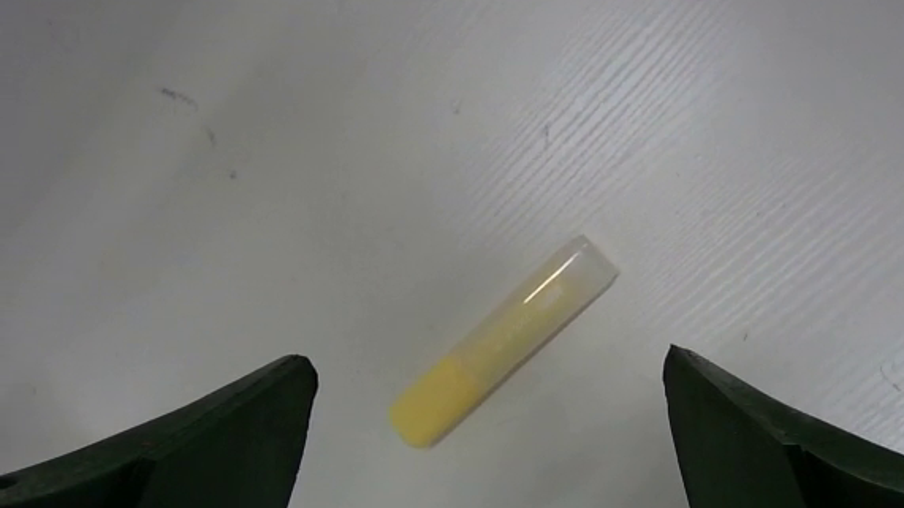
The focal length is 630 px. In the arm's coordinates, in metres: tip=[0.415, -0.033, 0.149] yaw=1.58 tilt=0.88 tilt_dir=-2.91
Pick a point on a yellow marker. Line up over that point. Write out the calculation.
Yellow marker: pixel (578, 272)
Going straight down, the gripper lands at: (571, 322)
Error right in the picture: about 0.004 m
Error up in the picture: about 0.021 m
Picture right, in the arm's axes = (cos(yaw), sin(yaw)) = (cos(1.58), sin(1.58)) = (-0.009, 1.000)
Picture up, in the arm's axes = (-sin(yaw), cos(yaw)) = (-1.000, -0.009)
Move = error right * picture right + error up * picture up = 0.004 * (-0.009, 1.000) + 0.021 * (-1.000, -0.009) = (-0.021, 0.004) m
New position = tip + move = (0.415, -0.033) + (-0.021, 0.004) = (0.394, -0.029) m
Length of the move = sqrt((-0.021)^2 + 0.004^2) = 0.021 m
Lined up to begin with (within 0.02 m)? 0.021 >= 0.02, so no
